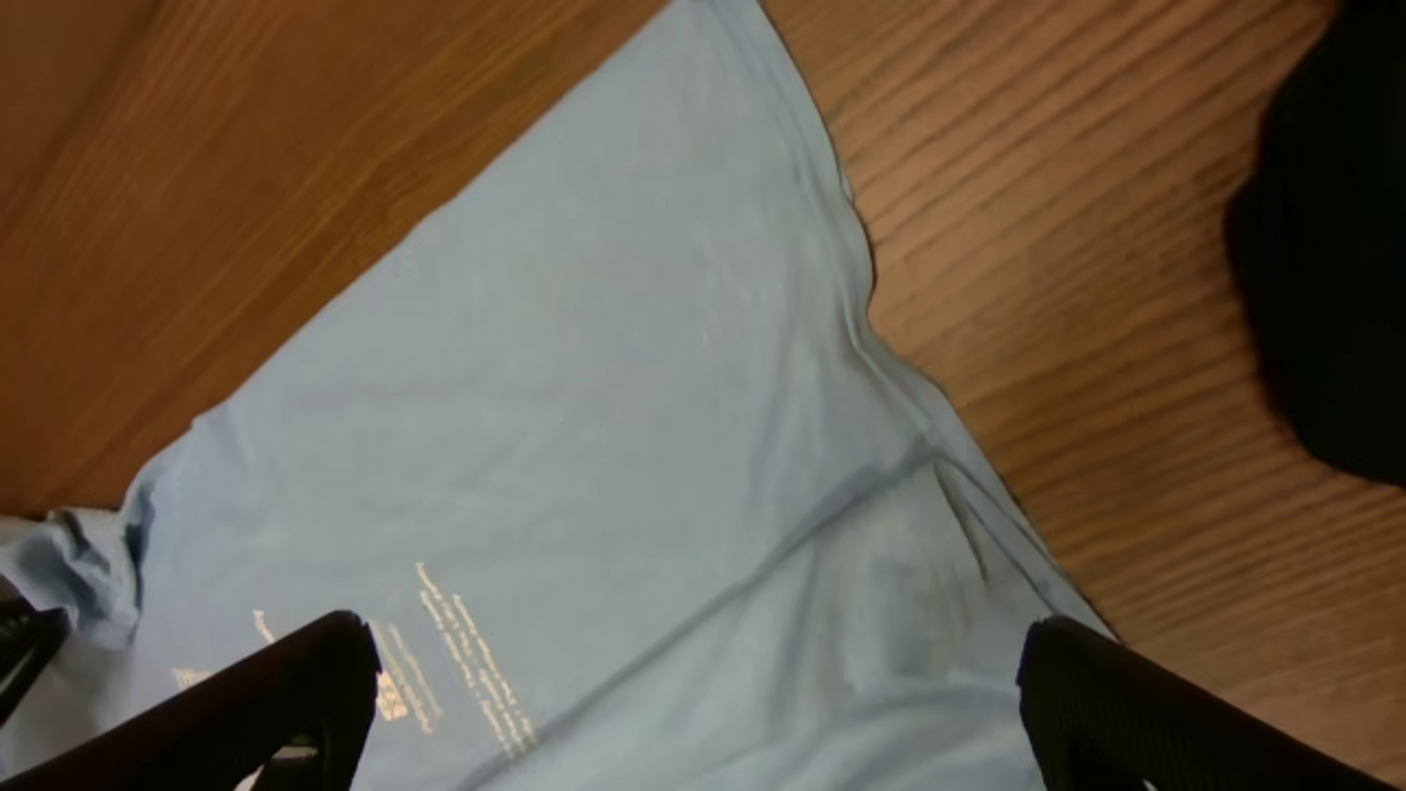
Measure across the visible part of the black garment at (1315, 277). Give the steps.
Real size ~ 11.6 cm
Edge pixels: (1315, 47), (1315, 453)
Apparent size = 453 - 47 = 406 px
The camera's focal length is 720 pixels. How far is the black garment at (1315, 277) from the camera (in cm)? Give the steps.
Depth = focal length * real size / apparent size = 720 * 11.6 / 406 = 20.6 cm
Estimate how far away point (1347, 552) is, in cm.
21.9
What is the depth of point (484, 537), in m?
0.334
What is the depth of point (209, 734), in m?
0.064
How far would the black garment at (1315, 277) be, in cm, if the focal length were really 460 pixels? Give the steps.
Depth = focal length * real size / apparent size = 460 * 11.6 / 406 = 13.1 cm
